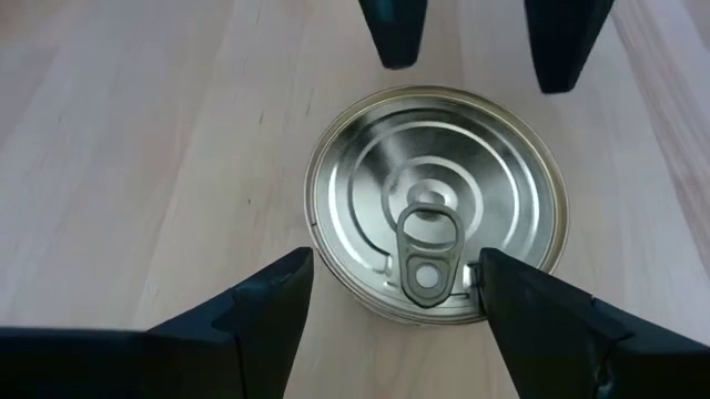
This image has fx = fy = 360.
Prompt: Pixel [435, 335] closer than pixel [90, 154]? Write 1 for yes and 0 for no.
Response: 1

Prompt: Range to pixel [643, 26] in cm? A rough figure will do. Number only.
Response: 18

Prompt: What's the camera's distance to pixel [293, 375] in cm? A rough figure will do. Number only.
Response: 12

Prompt: Give the depth of pixel [87, 193] relative to the camera. Answer in cm. A rough figure will do. Number only.
Response: 15

